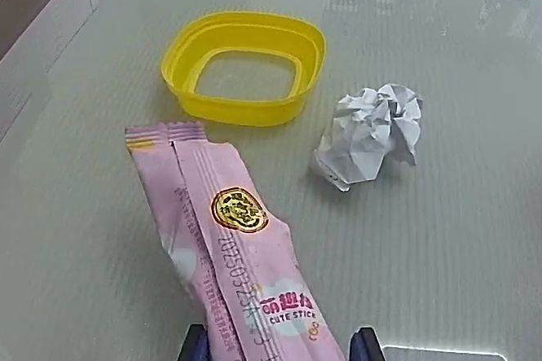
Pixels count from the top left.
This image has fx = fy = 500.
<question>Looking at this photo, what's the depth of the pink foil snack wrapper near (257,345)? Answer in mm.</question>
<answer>approximately 106 mm</answer>
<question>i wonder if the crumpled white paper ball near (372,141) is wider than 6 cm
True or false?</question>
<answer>false</answer>
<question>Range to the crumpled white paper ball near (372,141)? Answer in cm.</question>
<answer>approximately 18.5 cm</answer>
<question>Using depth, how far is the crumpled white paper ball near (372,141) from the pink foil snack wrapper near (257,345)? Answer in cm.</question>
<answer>approximately 10.4 cm</answer>
